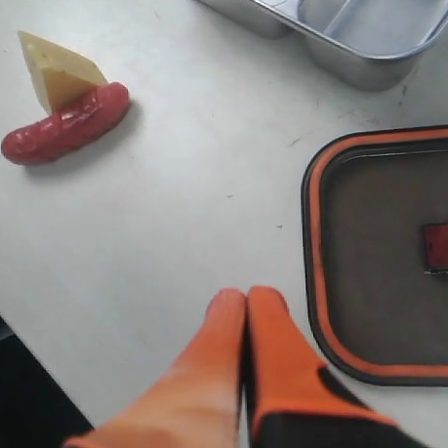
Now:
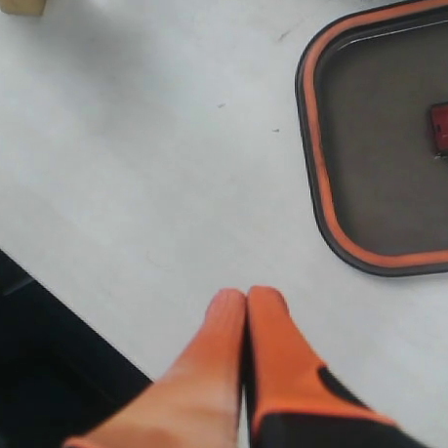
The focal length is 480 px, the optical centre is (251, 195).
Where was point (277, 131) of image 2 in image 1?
[280, 227]
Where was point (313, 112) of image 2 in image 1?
[316, 215]
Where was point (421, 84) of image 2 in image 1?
[416, 203]
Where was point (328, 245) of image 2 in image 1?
[318, 344]
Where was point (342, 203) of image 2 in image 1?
[334, 304]
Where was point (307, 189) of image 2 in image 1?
[303, 286]
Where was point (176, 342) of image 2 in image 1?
hidden
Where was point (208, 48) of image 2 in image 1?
[225, 143]
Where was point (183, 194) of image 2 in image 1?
[184, 275]
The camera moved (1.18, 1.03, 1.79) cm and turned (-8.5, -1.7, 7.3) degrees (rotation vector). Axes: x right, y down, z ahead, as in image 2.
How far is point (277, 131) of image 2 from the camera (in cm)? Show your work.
Match in image 1: (280, 227)
Lens distortion: small
Corrected for the turn = (280, 227) rotated by (8.5, 1.7, -7.3) degrees = (294, 151)
Shift in y = 151 − 131 = 20 px
Pixels from centre = 151 − 195 = -44 px
Depth = (focal length × move down − pixels from centre × move ahead) ÷ shift = (480 × 1.03 − (-44) × 1.79) ÷ 20 = (494.4 − (-78.76)) ÷ 20 = 573.16 ÷ 20 = 28.7 cm
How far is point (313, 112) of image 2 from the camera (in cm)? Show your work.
Match in image 1: (316, 215)
Lens distortion: small
Corrected for the turn = (316, 215) rotated by (8.5, 1.7, -7.3) degrees = (328, 134)
Shift in y = 134 − 112 = 22 px
Pixels from centre = 134 − 195 = -61 px
Depth = (focal length × move down − pixels from centre × move ahead) ÷ shift = (480 × 1.03 − (-61) × 1.79) ÷ 22 = (494.4 − (-109.19)) ÷ 22 = 603.59 ÷ 22 = 27.4 cm
